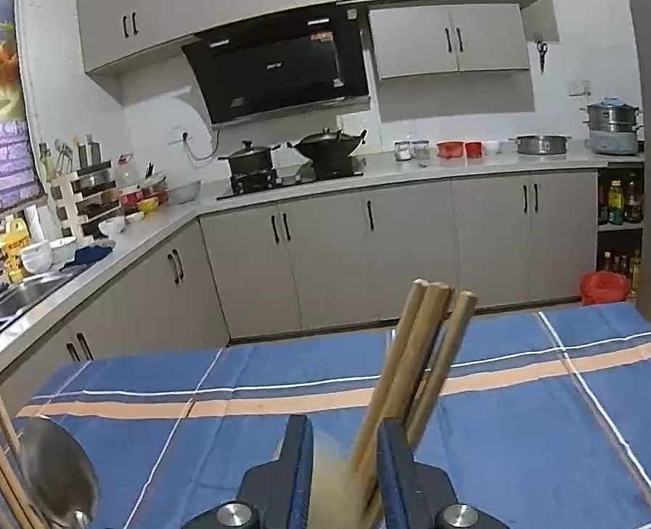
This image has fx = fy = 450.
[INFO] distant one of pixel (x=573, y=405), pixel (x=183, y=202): pixel (x=183, y=202)
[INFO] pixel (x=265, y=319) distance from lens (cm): 224
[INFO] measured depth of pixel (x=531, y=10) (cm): 211
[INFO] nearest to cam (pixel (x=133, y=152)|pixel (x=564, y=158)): pixel (x=564, y=158)
